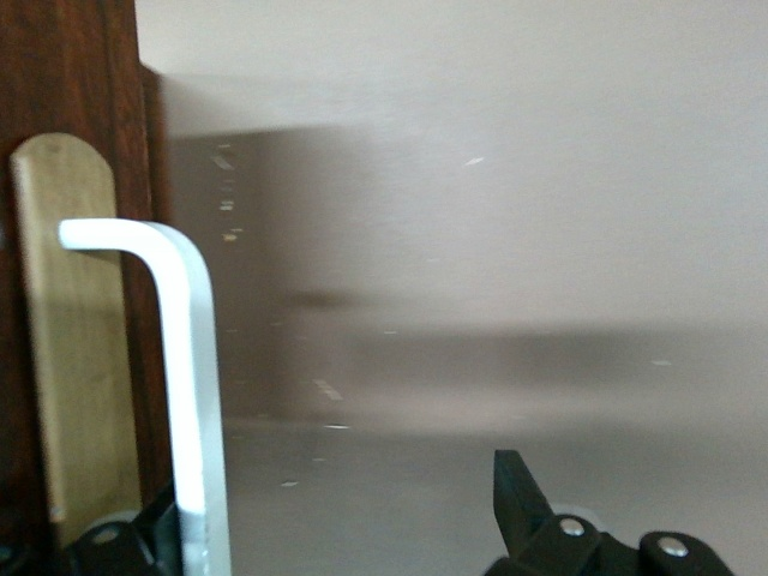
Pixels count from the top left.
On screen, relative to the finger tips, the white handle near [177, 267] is higher.
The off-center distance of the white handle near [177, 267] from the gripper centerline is 38 millimeters left.
